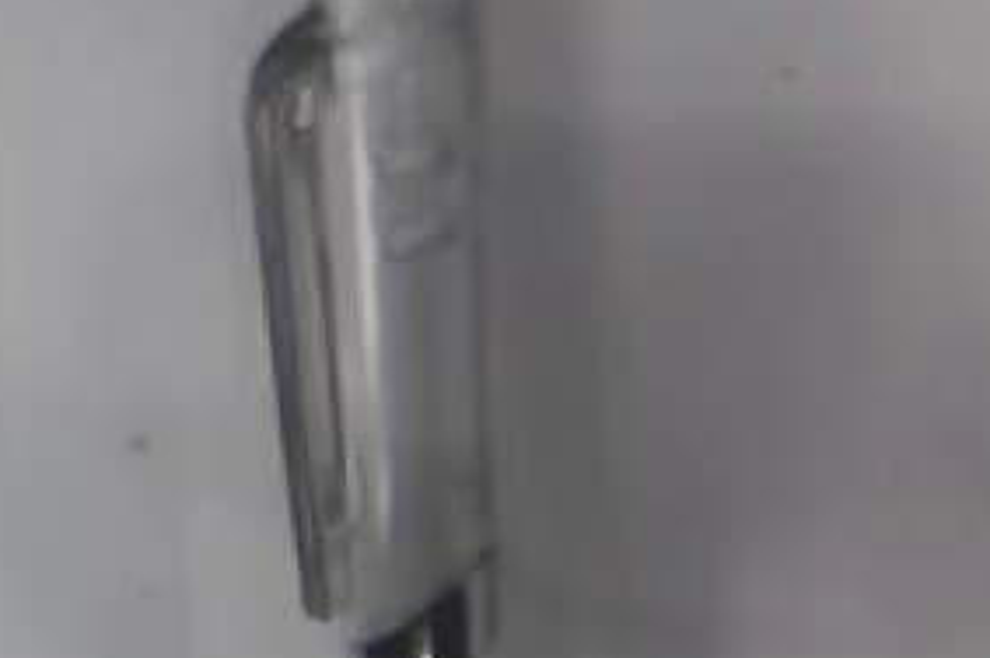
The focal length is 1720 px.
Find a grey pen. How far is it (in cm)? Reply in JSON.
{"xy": [365, 85], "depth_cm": 11.3}
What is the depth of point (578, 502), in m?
0.127
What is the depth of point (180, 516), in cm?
12.9
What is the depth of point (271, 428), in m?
0.127
